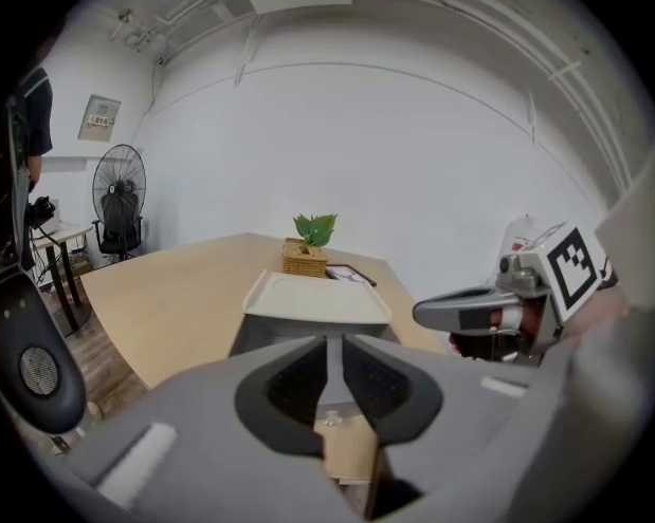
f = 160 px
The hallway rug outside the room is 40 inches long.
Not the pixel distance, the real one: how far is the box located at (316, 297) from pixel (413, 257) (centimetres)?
Somewhere around 90.9 cm.
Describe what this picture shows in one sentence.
A wide-angle view past a gripper's dark jaws shows a wooden-topped table with a green plant in a woven basket and an open box, in a white-walled room with a large black fan.
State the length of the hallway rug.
The hallway rug is 40 inches long.
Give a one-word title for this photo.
Workspace
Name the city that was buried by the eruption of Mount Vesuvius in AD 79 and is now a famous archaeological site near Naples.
The city was Pompeii.
